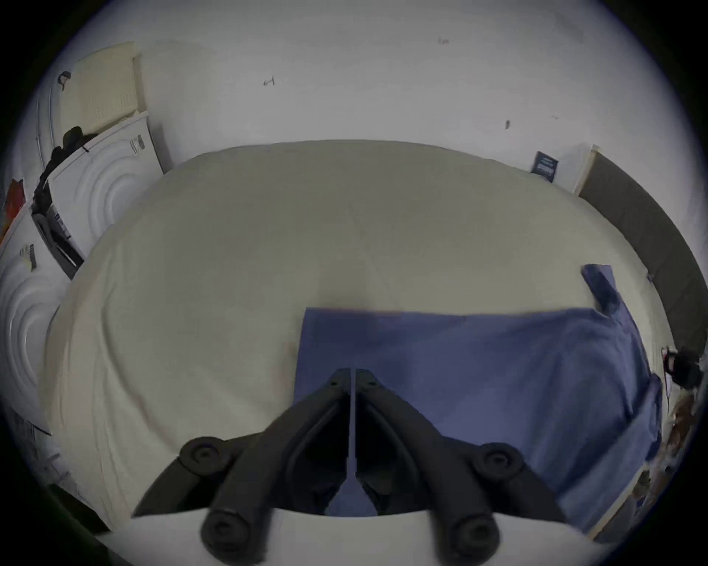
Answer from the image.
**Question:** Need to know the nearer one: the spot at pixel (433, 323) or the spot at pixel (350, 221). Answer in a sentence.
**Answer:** The nearer to the camera, of the spot at pixel (433, 323) and the spot at pixel (350, 221), is the spot at pixel (433, 323).

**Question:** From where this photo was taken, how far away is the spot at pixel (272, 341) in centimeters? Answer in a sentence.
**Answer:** The estimated depth of the spot at pixel (272, 341) from the camera is 17.0 centimeters.

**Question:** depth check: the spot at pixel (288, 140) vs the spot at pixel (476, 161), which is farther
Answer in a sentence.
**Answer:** Between the spot at pixel (476, 161) and the spot at pixel (288, 140), the one that lies farther from the camera is the spot at pixel (288, 140).

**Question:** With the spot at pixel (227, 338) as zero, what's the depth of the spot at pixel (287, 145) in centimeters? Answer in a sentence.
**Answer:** The depth of the spot at pixel (287, 145) exceeds that of the spot at pixel (227, 338) by 45.4 centimeters.

